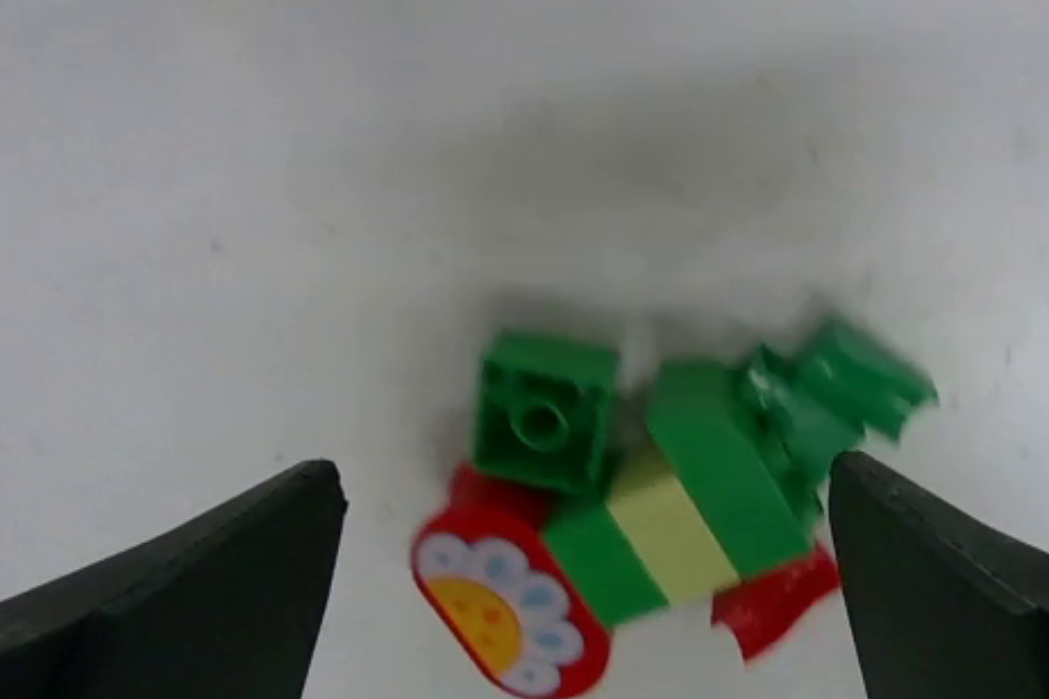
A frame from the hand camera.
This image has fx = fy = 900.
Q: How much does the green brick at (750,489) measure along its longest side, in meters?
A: Around 0.055 meters long.
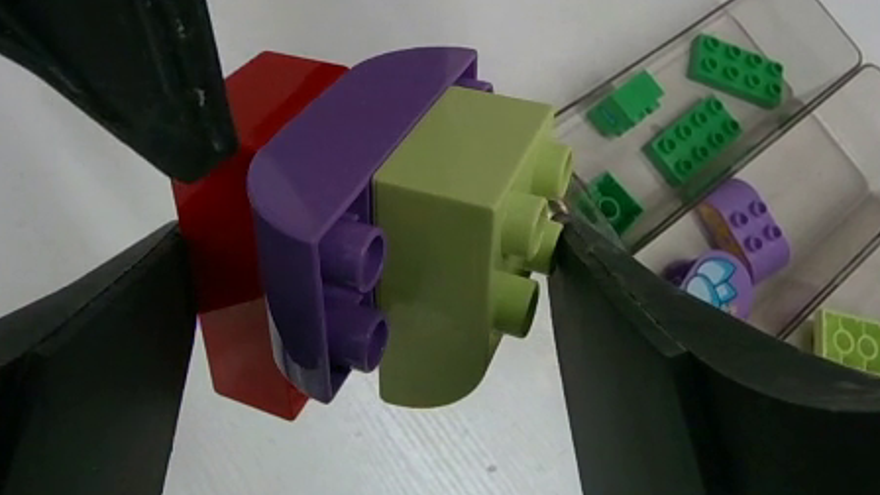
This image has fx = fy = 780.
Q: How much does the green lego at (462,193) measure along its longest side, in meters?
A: Around 0.053 meters long.
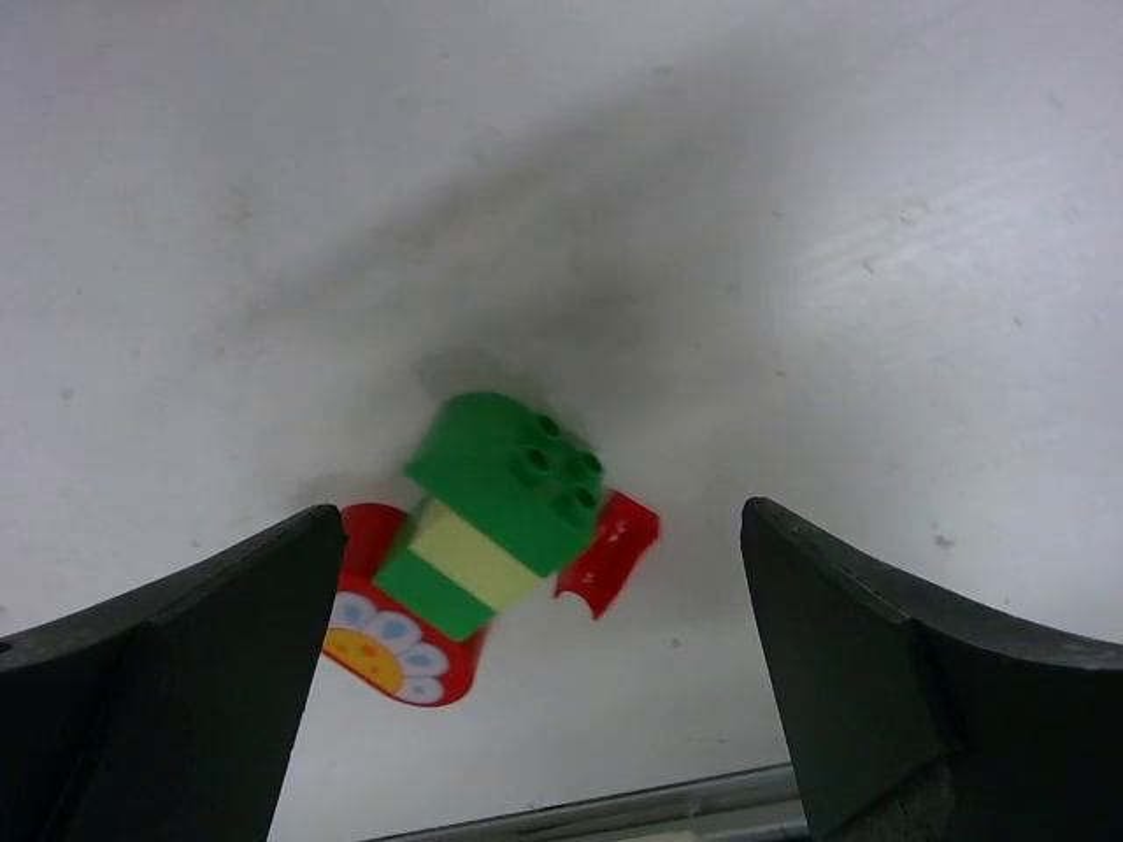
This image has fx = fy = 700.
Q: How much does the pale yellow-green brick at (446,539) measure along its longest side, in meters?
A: Around 0.034 meters long.
